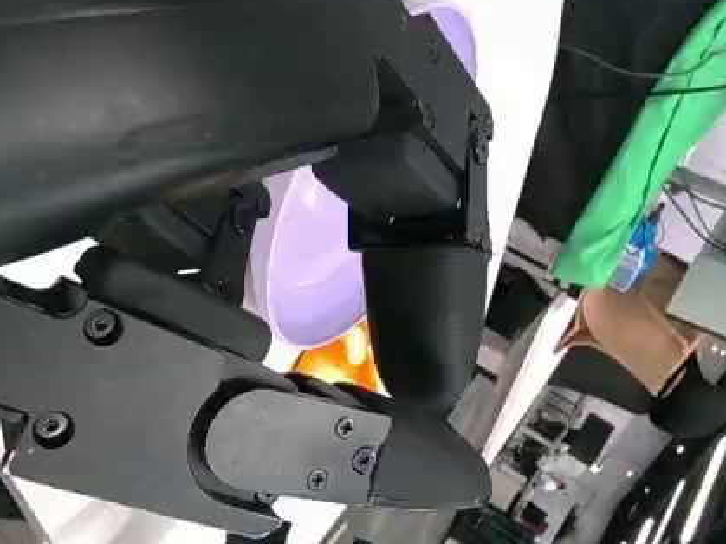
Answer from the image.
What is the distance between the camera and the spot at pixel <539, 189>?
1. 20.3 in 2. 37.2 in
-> 2
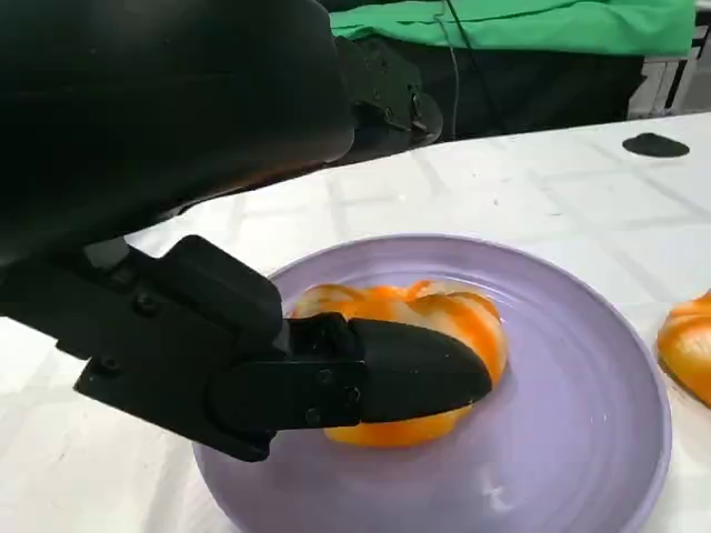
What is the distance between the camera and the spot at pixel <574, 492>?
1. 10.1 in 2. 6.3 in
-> 2
